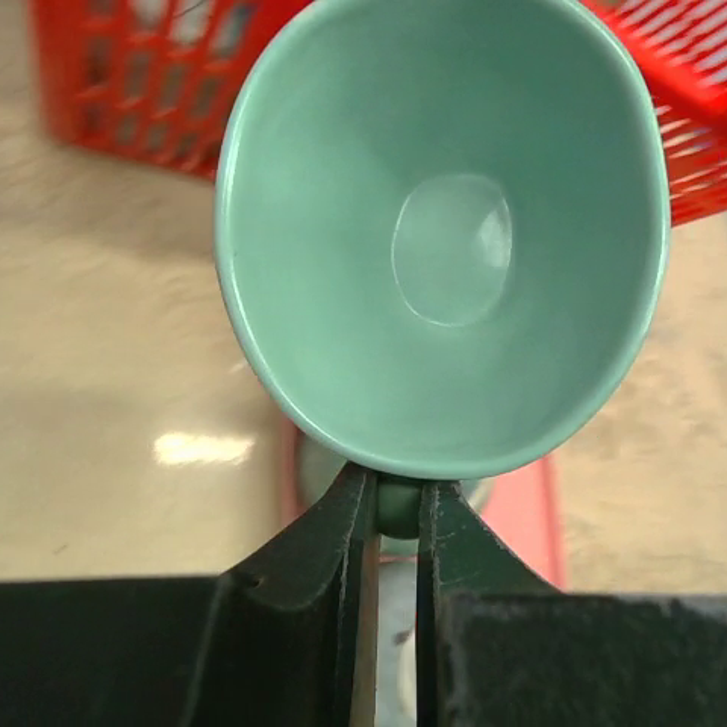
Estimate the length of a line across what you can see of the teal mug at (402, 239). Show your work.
Real size ≈ 8.5 cm
Opposite edges: (217, 239), (667, 239)
Size in pixels = 667 - 217 = 450 px
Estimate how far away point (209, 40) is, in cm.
23.4
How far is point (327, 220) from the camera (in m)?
0.140
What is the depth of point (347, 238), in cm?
14.6
